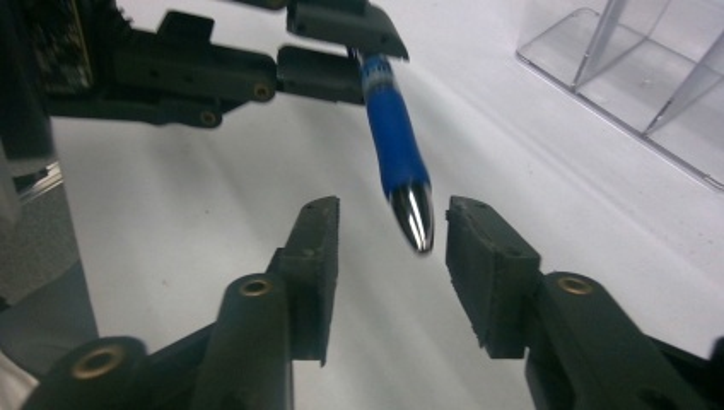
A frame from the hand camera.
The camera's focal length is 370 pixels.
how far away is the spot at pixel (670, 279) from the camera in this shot 14.8 cm
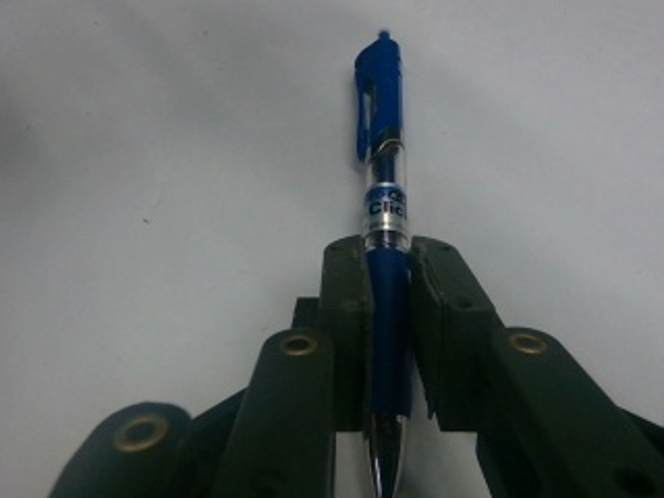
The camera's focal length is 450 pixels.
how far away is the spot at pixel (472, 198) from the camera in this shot 13.0 cm
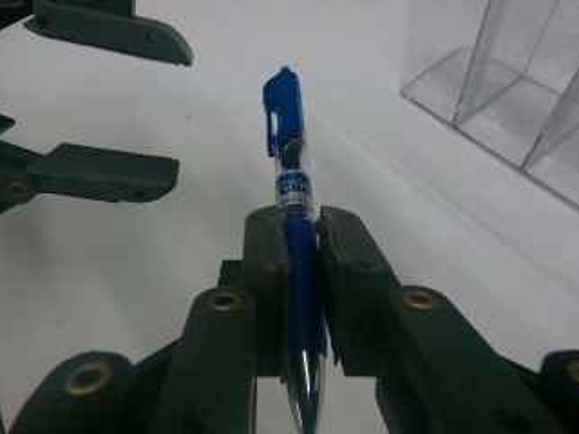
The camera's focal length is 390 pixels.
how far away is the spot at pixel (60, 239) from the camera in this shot 22.4 cm
